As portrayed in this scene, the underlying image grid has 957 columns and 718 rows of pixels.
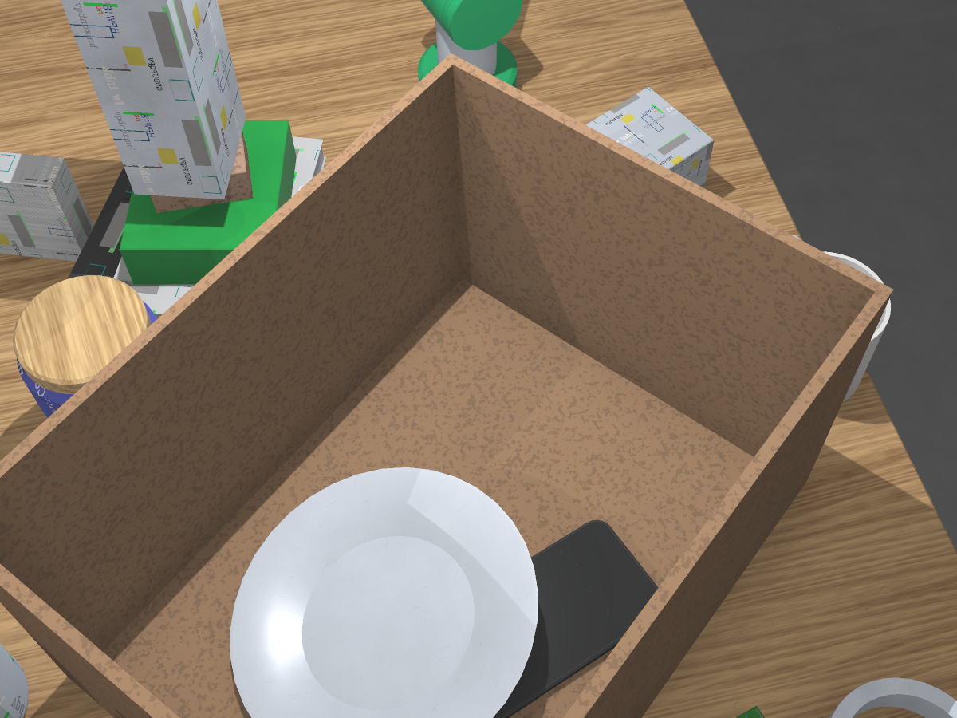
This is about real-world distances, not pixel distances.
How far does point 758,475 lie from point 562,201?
0.255m

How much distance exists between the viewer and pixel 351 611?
0.770 m

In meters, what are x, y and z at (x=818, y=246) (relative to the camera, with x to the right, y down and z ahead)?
(0.579, -0.192, 2.074)

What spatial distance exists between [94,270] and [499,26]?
358mm

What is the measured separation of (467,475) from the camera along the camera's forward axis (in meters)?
0.835

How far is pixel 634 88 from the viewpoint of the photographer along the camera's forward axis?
1038 mm

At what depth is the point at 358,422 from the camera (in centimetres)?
85.9

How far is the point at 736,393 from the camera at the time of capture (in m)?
0.798

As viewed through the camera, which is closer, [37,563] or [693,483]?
[37,563]

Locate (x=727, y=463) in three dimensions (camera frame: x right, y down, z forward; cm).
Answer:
(17.1, 7.2, 83.6)

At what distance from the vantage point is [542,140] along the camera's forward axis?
740 mm

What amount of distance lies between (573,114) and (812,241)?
3.822ft

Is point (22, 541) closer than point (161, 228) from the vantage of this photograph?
Yes

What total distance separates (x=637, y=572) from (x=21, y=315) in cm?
42.1

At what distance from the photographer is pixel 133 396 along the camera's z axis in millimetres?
651

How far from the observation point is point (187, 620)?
0.781 m

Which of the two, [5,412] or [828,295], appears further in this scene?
[5,412]

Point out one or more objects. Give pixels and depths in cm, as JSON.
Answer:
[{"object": "plate", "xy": [386, 604], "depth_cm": 76.7}]
